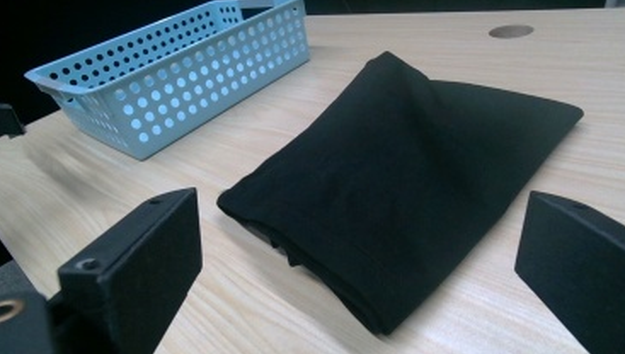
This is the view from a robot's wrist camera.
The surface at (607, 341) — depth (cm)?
Approximately 6.0 centimetres
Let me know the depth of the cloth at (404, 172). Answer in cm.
Approximately 24.1 centimetres
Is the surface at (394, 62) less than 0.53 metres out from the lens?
Yes
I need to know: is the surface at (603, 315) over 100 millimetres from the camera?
No
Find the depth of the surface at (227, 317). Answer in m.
Approximately 0.205 metres
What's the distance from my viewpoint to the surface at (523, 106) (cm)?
Approximately 27.1 centimetres
